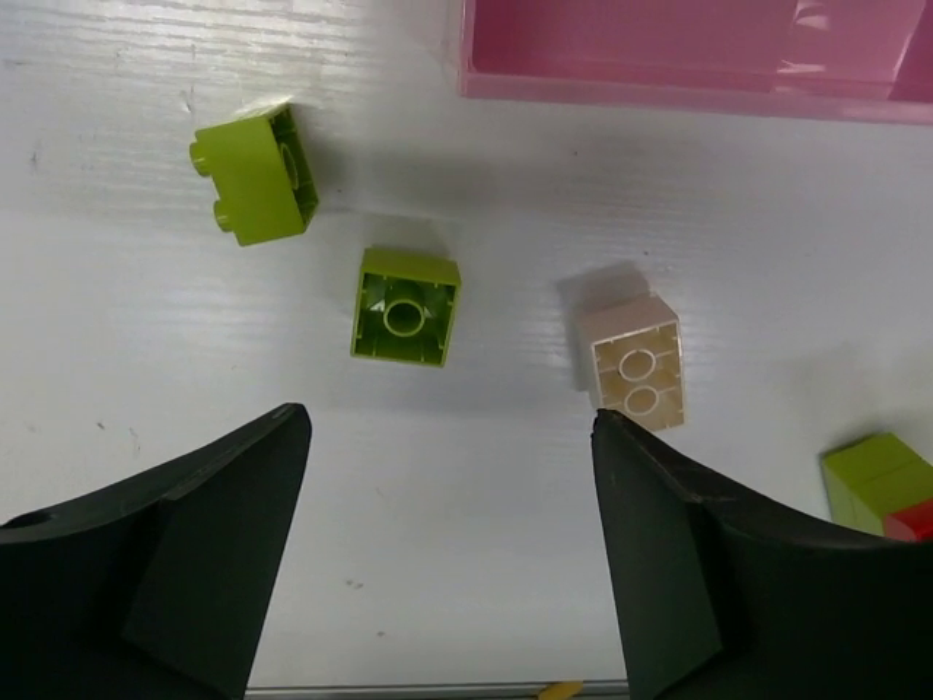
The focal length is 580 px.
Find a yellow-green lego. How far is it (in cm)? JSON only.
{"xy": [254, 161], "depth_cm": 14.8}
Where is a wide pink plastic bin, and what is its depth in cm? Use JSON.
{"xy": [827, 59], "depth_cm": 17.5}
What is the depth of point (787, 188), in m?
0.197
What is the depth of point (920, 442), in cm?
26.2
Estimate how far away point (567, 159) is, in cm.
18.5
